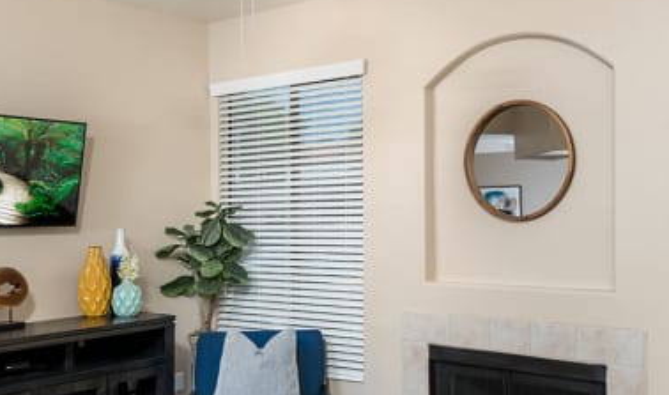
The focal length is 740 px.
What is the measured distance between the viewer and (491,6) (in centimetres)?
380

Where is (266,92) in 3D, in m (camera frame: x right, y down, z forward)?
(-0.42, -0.66, 4.89)

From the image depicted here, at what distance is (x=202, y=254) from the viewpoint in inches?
186

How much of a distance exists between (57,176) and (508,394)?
272 centimetres

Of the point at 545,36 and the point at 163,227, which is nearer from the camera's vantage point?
the point at 545,36

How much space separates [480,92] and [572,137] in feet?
1.89

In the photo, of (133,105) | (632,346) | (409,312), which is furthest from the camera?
(133,105)

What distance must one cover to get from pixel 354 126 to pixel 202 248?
1253mm

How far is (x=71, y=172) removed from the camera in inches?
171

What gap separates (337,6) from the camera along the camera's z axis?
14.5 ft

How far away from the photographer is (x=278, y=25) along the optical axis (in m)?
4.75

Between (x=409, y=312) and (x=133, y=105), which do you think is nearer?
(x=409, y=312)

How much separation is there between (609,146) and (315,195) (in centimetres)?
183

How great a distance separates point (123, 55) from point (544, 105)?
2.58m

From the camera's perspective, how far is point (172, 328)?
4295 millimetres

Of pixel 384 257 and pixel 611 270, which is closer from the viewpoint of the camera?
pixel 611 270

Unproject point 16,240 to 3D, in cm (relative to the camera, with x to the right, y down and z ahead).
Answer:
(-171, 24, 423)

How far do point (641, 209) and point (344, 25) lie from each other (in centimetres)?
204

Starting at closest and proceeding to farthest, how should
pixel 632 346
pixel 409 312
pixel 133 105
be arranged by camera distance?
1. pixel 632 346
2. pixel 409 312
3. pixel 133 105

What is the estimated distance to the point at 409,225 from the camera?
4.08 metres

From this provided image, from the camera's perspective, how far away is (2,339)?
3.64m

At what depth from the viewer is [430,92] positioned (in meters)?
4.09

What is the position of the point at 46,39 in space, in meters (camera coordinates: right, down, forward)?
(-1.59, -0.87, 4.40)
